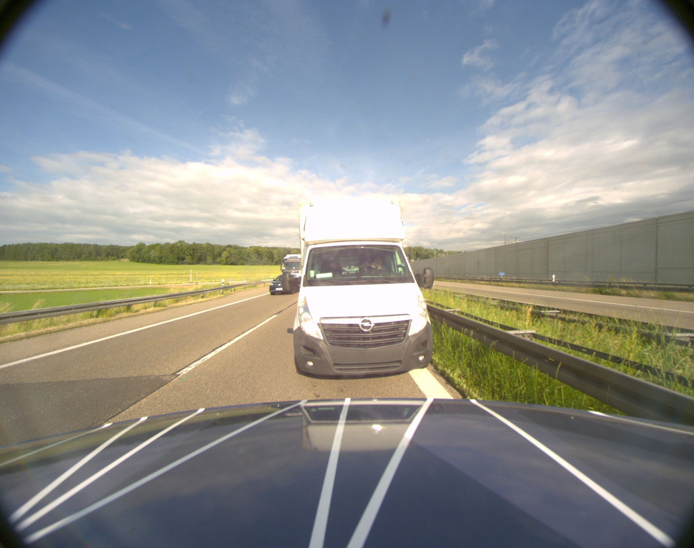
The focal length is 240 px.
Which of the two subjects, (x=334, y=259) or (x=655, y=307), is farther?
(x=655, y=307)

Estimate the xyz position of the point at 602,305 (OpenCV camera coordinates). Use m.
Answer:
(12.65, 1.42, 12.11)

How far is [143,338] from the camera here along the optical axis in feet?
23.4

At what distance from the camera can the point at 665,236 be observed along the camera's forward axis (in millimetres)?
18711

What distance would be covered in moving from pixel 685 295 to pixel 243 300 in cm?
2580

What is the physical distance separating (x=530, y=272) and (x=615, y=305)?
23.0 metres

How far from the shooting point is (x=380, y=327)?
9.77 ft

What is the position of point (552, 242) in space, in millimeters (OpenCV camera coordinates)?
(24155, -4028, 28792)

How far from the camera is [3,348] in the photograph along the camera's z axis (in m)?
6.48

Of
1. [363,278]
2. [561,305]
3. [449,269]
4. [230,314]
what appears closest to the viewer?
[363,278]

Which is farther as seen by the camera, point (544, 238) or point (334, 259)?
point (544, 238)

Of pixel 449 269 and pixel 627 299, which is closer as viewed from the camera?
pixel 627 299

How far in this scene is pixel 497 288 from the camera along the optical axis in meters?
25.4

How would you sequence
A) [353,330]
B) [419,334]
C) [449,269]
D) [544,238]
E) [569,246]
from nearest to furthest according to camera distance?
[353,330]
[419,334]
[569,246]
[544,238]
[449,269]

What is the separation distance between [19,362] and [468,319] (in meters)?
9.99

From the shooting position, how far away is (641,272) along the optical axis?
2024 cm

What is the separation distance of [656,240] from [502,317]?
2462 centimetres

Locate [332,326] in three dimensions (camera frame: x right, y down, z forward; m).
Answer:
(-0.20, 0.61, 2.98)

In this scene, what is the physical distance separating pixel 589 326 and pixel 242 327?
8706mm

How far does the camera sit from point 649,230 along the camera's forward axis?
64.5ft

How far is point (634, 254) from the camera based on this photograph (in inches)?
817

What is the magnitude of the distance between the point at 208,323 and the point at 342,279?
687 cm

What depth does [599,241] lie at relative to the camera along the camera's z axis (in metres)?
23.6
